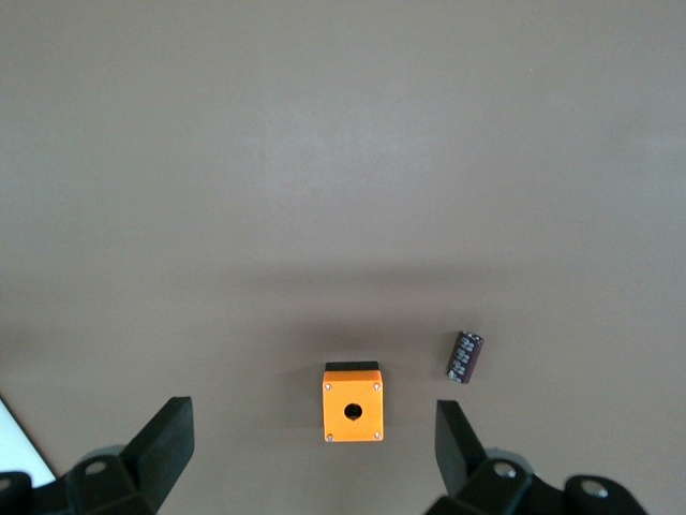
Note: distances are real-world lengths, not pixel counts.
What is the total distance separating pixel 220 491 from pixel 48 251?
402mm

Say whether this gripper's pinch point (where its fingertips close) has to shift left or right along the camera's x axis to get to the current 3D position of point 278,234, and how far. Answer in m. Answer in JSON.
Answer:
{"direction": "left", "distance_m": 0.075}

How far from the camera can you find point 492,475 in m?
0.10

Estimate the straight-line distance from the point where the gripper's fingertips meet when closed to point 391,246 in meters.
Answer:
0.38

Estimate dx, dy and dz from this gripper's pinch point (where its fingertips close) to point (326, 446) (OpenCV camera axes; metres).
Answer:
(-0.016, 0.200, 0.407)

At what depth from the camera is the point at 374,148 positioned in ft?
1.69

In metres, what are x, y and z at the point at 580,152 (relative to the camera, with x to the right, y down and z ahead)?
(0.293, -0.133, 0.514)

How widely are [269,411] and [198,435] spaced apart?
10.6 cm

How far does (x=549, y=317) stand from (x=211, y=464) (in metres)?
0.50

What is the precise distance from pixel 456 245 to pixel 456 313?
0.297 ft

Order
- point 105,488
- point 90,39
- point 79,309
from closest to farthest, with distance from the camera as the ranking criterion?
1. point 105,488
2. point 90,39
3. point 79,309

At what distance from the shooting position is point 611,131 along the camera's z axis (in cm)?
51.0

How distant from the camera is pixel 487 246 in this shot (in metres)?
0.53

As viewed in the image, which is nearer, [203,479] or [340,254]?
[340,254]

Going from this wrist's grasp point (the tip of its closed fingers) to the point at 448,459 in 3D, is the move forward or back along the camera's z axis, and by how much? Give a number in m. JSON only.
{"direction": "back", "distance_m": 0.033}

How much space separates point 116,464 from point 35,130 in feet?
1.85

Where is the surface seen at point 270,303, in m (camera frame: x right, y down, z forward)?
(-0.098, 0.057, 0.543)

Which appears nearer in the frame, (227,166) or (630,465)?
(227,166)

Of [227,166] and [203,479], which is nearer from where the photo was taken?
[227,166]

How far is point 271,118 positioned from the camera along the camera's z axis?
0.51 m

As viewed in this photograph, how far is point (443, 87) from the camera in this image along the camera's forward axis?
0.50 meters

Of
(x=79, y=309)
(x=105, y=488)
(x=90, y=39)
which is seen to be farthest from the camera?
(x=79, y=309)

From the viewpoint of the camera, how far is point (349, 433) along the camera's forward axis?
502mm

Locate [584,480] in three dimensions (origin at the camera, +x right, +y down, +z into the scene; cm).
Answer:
(5.8, 5.4, 10.0)

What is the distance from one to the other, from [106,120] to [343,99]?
29.6cm

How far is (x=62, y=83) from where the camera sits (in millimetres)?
507

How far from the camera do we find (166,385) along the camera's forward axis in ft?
1.84
